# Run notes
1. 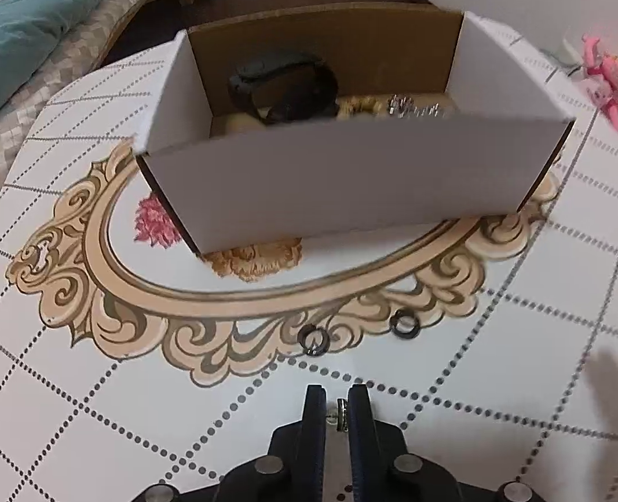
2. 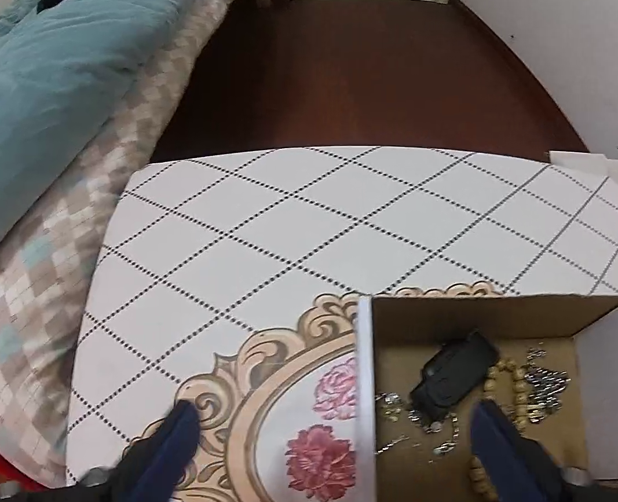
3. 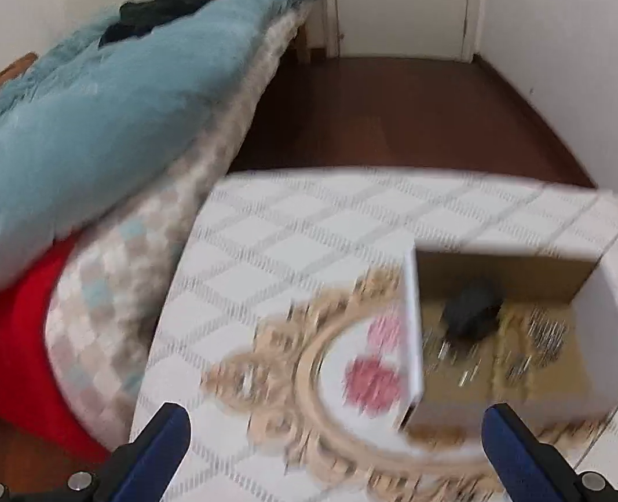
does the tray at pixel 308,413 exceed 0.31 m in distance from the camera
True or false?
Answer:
False.
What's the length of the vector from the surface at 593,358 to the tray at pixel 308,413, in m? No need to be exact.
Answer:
0.24 m.
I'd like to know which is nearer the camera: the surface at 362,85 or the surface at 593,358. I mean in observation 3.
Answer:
The surface at 593,358.
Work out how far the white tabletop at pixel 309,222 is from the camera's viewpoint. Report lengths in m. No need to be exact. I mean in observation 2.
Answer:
0.28 m.
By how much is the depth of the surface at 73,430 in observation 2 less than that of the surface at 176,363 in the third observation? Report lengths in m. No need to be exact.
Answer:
0.08 m.
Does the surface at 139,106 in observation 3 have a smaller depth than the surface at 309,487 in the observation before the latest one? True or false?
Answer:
False.
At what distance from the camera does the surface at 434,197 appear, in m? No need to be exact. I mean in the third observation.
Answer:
0.38 m.
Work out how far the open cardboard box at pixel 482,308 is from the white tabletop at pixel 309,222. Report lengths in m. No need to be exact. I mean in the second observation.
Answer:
0.15 m.
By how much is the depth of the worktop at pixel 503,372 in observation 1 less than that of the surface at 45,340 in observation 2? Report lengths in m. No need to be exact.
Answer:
0.11 m.
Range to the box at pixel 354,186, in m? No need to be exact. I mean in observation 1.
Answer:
0.14 m.
